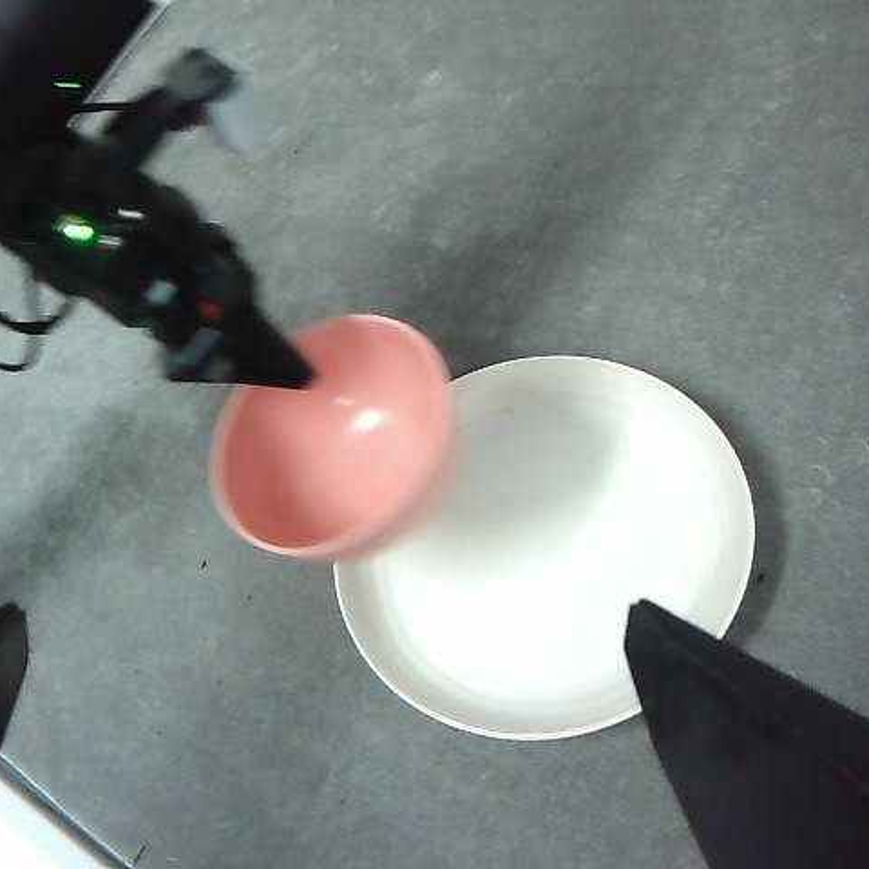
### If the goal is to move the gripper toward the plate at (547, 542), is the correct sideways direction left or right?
Right

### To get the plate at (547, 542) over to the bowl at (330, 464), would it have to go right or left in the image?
Left

